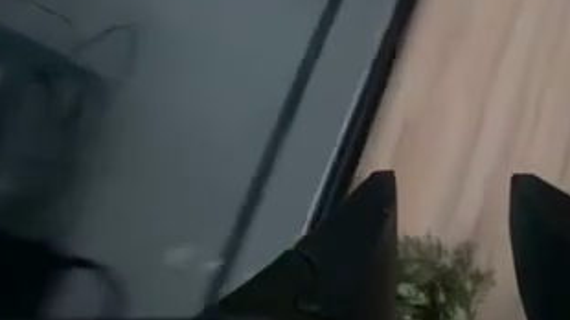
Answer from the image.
Q1. Is distance camera to the point at (87,228) smaller than 5 meters? Return a boolean.
A1. true

Q2. What's the depth of the point at (228,227) in this frame? (Unit: metres) Just the number.
A2. 2.24

Q3. Report the depth value at the point at (234,168). (Unit: metres) Just the number.
A3. 2.34

Q4. Depth reading at the point at (348,26)? (Unit: metres) Just the number.
A4. 2.22

